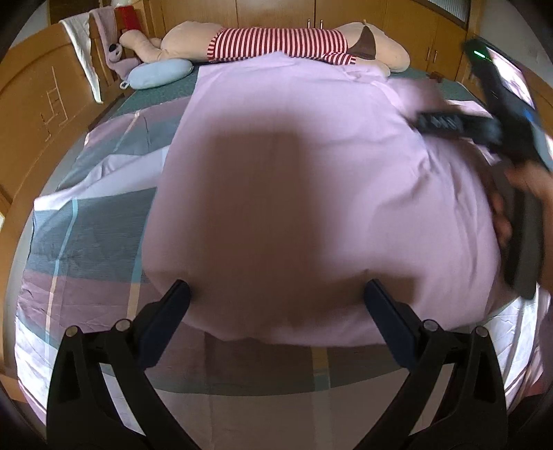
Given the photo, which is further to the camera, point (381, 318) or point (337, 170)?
point (337, 170)

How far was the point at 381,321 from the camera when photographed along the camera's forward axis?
85 millimetres

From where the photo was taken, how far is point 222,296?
113 millimetres

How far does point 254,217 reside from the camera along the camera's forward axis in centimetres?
12.5

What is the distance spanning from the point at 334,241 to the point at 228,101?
0.14 meters

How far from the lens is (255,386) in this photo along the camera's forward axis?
149 mm

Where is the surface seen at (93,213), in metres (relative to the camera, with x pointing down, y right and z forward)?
(-0.013, -0.314, 0.264)

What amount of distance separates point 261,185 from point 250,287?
0.202 feet

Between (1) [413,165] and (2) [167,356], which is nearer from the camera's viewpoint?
(1) [413,165]

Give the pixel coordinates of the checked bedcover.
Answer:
(86, 242)

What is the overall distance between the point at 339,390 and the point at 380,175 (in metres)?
0.19

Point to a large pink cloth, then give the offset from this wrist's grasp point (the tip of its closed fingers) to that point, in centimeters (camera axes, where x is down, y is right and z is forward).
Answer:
(311, 173), offset (-6.4, 2.2, 0.1)

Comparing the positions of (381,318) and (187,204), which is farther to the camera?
(187,204)

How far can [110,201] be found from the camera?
0.28 metres

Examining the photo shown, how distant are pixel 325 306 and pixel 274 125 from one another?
12.6cm

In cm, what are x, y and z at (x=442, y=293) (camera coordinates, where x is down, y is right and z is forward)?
(5.0, 11.3, 10.5)

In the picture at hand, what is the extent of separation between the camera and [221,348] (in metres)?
0.17

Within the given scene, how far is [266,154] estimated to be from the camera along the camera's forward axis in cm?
13.7

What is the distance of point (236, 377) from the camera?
0.15 metres
